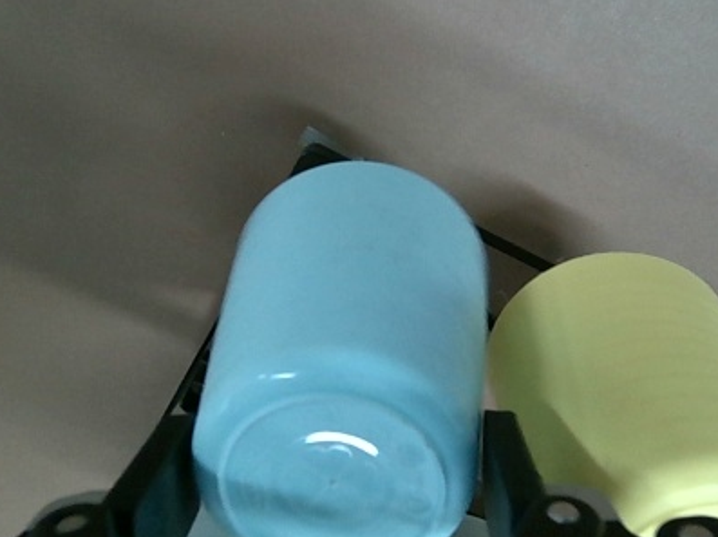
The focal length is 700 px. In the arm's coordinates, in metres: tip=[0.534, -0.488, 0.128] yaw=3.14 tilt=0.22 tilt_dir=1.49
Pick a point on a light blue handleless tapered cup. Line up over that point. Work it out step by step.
Light blue handleless tapered cup: at (342, 396)
Going straight down, the gripper lands at: (341, 442)
Offset right in the image ≈ 0.004 m
Offset up in the image ≈ 0.031 m
Image right, in the arm's axes = (cos(yaw), sin(yaw)) = (cos(3.14), sin(3.14)) = (-1.000, 0.002)
Image up, in the arm's axes = (-sin(yaw), cos(yaw)) = (-0.002, -1.000)
Move = offset right × image right + offset up × image up = 0.004 × (-1.000, 0.002) + 0.031 × (-0.002, -1.000) = (-0.004, -0.031) m
Target = tip + move = (0.534, -0.488) + (-0.004, -0.031) = (0.530, -0.519) m
Distance to move = √((-0.004)² + (-0.031)²) = 0.031 m
Lined up already (within 0.02 m)? 0.031 ≥ 0.02, so no
